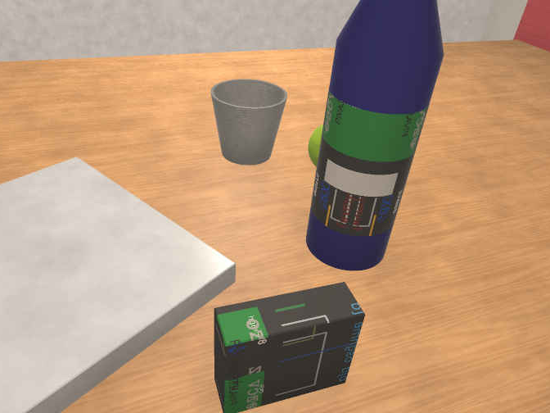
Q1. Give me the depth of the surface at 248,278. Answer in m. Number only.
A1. 0.380

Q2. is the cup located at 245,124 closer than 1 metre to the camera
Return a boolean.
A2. true

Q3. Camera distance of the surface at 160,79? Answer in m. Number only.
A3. 0.732

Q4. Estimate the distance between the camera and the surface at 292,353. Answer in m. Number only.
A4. 0.263

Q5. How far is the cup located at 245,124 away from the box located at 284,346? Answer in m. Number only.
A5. 0.292

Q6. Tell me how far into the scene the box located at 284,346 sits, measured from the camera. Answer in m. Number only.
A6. 0.256

